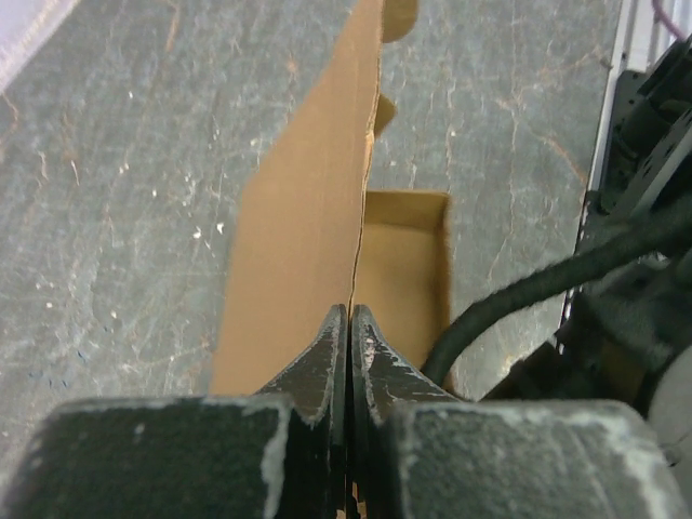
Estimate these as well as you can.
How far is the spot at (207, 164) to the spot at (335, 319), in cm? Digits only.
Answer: 40.1
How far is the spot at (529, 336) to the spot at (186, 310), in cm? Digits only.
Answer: 32.7
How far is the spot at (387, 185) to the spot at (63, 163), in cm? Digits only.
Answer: 37.2
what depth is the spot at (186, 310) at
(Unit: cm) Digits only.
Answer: 41.0
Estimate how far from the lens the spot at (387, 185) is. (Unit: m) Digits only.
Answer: 0.455
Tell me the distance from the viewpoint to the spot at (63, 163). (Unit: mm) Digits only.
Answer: 480
